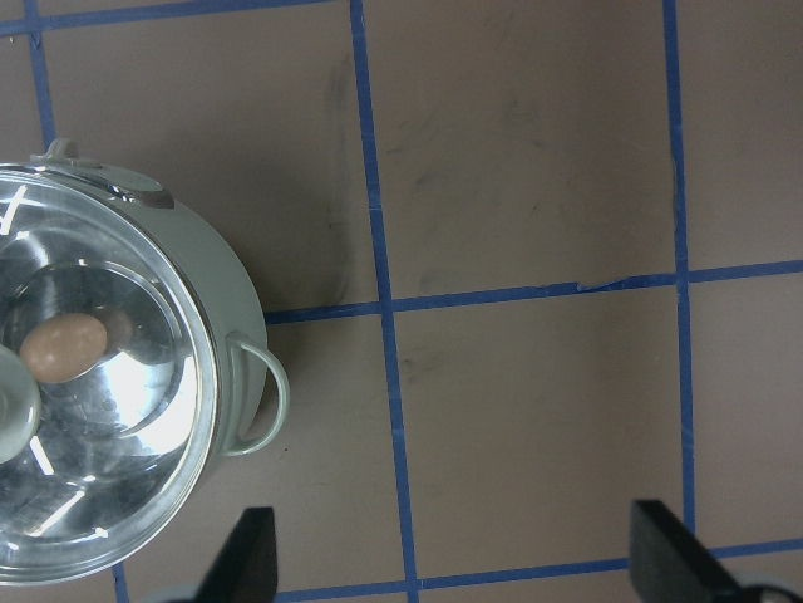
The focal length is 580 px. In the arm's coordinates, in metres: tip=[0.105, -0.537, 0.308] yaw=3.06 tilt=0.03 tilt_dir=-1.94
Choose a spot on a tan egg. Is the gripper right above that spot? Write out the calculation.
Tan egg: pixel (65, 346)
Going straight down, the gripper lands at: (417, 351)
Gap right in the image ≈ -0.227 m
Gap up in the image ≈ 0.020 m
Image right, in the arm's axes = (cos(yaw), sin(yaw)) = (cos(3.06), sin(3.06)) = (-0.997, 0.082)
Image up, in the arm's axes = (-sin(yaw), cos(yaw)) = (-0.082, -0.997)
Move = gap right · image right + gap up · image up = -0.227 · (-0.997, 0.082) + 0.020 · (-0.082, -0.997) = (0.225, -0.039) m
Goal = tip + move = (0.105, -0.537) + (0.225, -0.039) = (0.330, -0.576) m
Distance to move = √(0.225² + (-0.039)²) = 0.228 m
Lined up (within 0.02 m)? 0.228 ≥ 0.02, so no
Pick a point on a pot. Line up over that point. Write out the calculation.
Pot: pixel (138, 361)
Going straight down, the gripper lands at: (417, 351)
Gap right in the image ≈ -0.194 m
Gap up in the image ≈ 0.004 m
Image right, in the arm's axes = (cos(yaw), sin(yaw)) = (cos(3.06), sin(3.06)) = (-0.997, 0.082)
Image up, in the arm's axes = (-sin(yaw), cos(yaw)) = (-0.082, -0.997)
Move = gap right · image right + gap up · image up = -0.194 · (-0.997, 0.082) + 0.004 · (-0.082, -0.997) = (0.193, -0.020) m
Goal = tip + move = (0.105, -0.537) + (0.193, -0.020) = (0.298, -0.557) m
Distance to move = √(0.193² + (-0.020)²) = 0.194 m
Lined up to begin with (within 0.02 m)? 0.194 ≥ 0.02, so no
